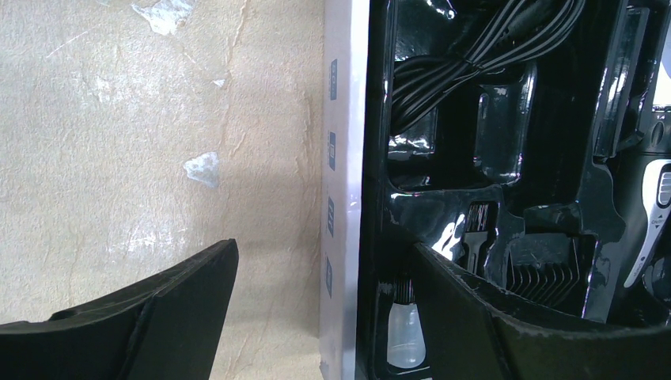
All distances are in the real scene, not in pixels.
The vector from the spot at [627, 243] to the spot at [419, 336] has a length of 0.12m.
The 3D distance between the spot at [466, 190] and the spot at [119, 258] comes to 0.17m.
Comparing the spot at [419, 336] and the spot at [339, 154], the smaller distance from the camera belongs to the spot at [339, 154].
